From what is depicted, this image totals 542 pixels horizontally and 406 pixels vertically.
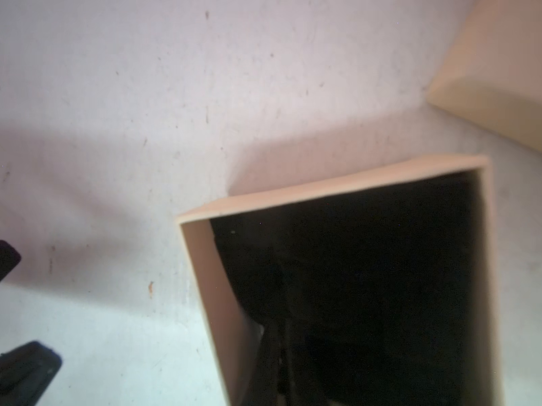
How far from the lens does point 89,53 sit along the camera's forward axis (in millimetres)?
112

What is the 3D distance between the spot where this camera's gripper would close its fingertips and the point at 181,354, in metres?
0.070

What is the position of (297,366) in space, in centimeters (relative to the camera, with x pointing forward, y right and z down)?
(6.8, 0.8, 4.6)

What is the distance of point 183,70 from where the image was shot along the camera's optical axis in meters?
0.101

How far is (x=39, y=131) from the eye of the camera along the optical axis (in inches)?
5.02

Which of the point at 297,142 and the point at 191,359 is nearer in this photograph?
the point at 297,142

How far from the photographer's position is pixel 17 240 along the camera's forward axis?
5.74 inches

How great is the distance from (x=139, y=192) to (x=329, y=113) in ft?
0.318

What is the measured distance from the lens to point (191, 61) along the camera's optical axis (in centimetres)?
9.9

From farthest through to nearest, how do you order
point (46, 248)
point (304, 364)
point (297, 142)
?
point (46, 248), point (297, 142), point (304, 364)

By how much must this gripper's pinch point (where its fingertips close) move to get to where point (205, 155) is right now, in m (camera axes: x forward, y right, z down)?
(0.009, -0.035, -0.071)

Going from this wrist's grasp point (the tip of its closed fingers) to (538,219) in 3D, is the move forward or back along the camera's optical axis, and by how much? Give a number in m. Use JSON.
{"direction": "back", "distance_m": 0.018}

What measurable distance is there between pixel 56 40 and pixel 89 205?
0.076 metres

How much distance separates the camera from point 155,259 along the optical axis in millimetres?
122

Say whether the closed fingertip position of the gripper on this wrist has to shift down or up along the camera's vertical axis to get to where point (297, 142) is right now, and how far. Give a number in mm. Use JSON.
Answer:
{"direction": "up", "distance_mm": 74}

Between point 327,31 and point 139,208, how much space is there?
11.3 centimetres

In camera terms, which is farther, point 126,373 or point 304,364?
point 126,373

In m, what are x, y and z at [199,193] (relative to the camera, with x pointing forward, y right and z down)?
(0.109, -0.033, -0.004)

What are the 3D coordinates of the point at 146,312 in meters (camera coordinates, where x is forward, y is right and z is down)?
(0.130, -0.069, 0.056)

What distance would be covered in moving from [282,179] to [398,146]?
0.154 ft

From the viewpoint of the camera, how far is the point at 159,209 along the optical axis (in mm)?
116

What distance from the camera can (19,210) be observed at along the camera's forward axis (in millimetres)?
141

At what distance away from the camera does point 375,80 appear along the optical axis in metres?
0.083

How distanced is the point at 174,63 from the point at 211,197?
57 millimetres

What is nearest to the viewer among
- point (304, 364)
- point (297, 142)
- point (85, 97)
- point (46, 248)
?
point (304, 364)

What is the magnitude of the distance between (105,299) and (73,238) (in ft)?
0.121

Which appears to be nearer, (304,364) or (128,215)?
(304,364)
